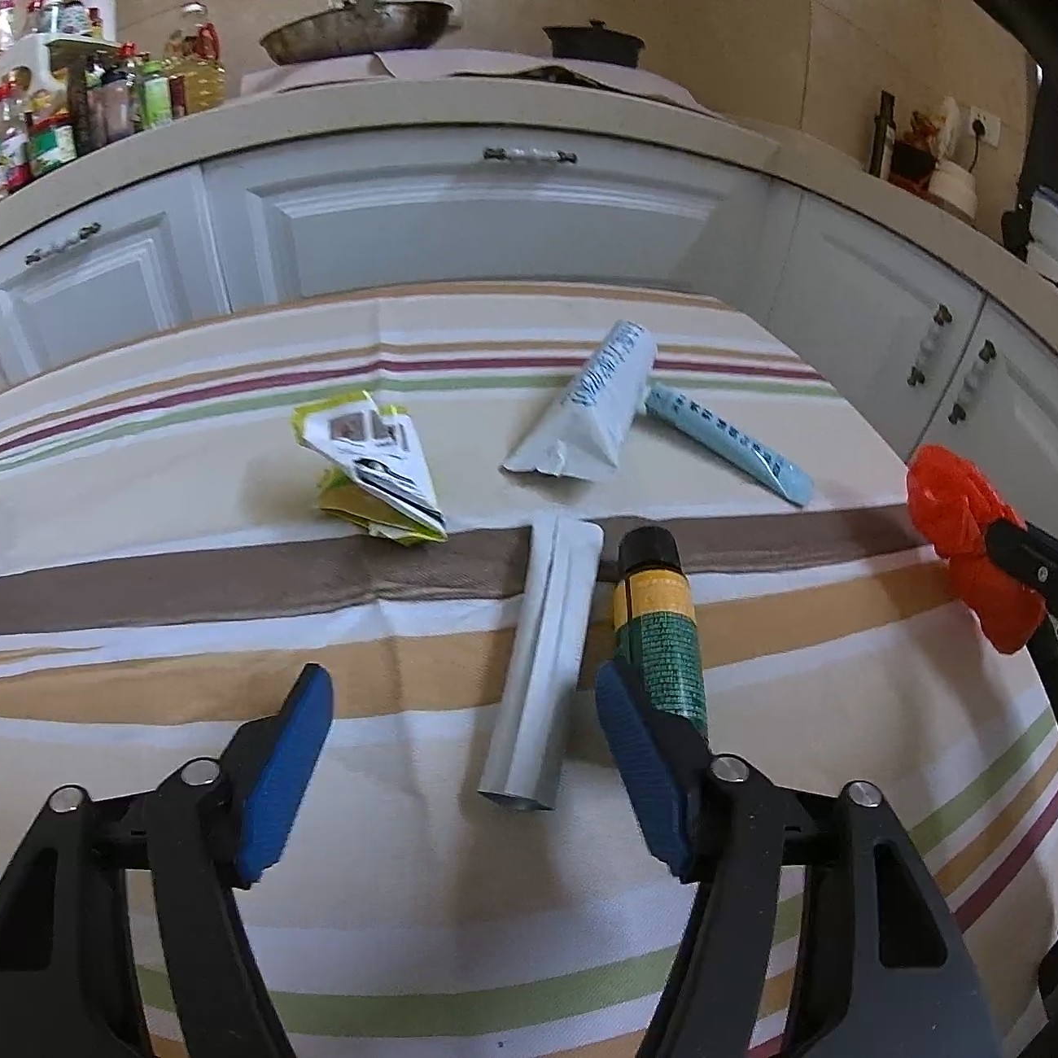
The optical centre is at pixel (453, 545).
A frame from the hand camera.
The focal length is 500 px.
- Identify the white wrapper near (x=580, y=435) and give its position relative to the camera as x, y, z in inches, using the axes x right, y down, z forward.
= (1.7, -1.6, 7.1)
